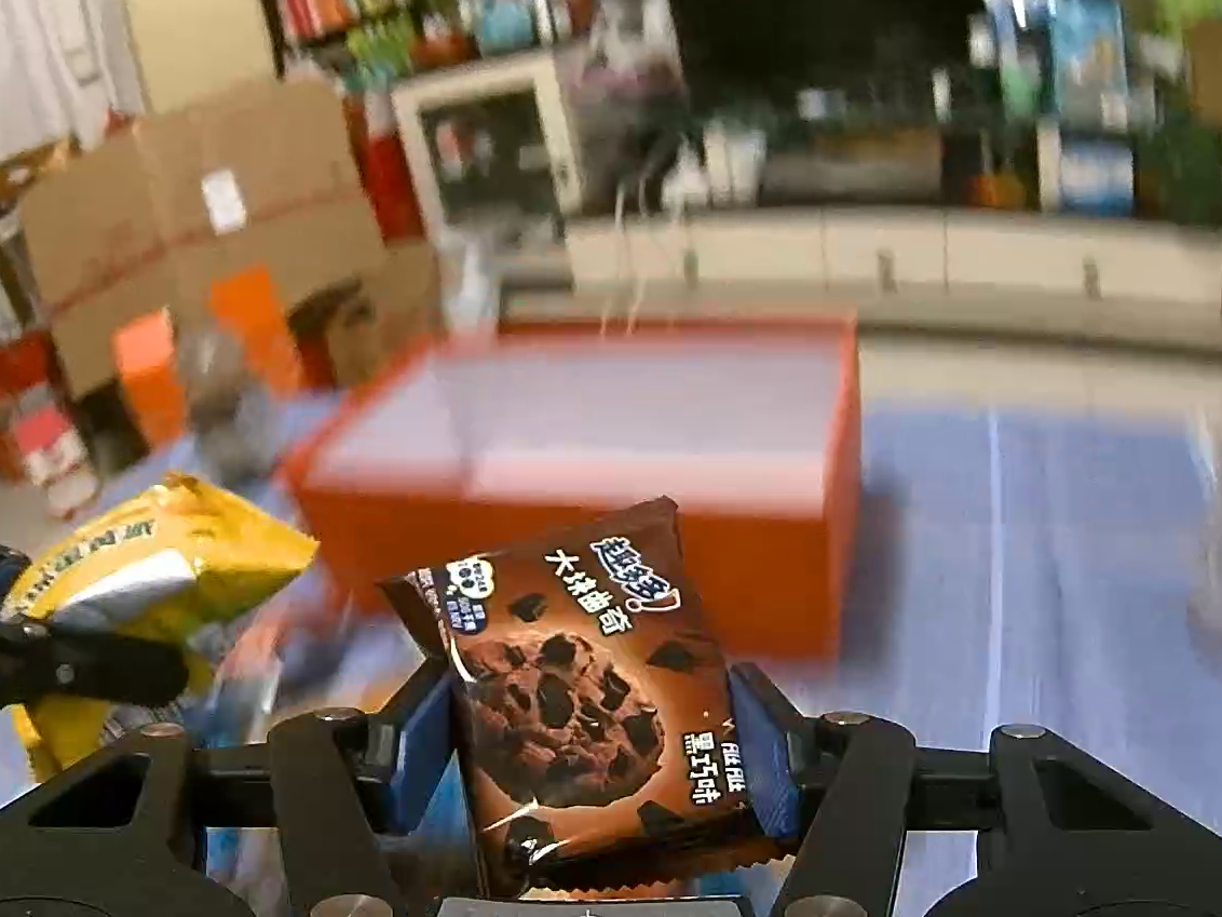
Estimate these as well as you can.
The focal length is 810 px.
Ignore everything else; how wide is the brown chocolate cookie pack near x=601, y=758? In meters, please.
0.043 m.
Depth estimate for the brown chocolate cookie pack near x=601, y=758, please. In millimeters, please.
116 mm.
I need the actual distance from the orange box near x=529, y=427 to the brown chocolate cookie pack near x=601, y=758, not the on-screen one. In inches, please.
11.7 in.
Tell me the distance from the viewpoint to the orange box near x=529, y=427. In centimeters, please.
40.3 cm.
